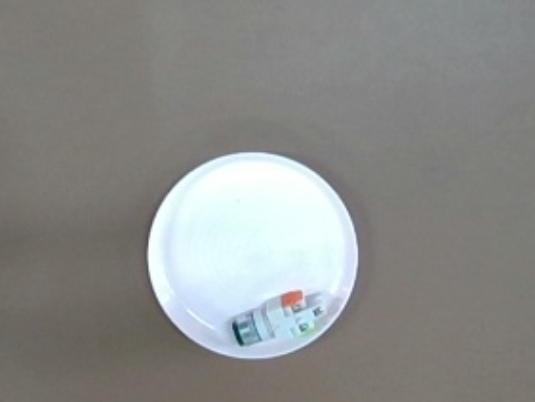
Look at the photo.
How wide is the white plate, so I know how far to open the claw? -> Maybe 18.3 cm.
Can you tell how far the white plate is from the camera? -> About 65.9 cm.
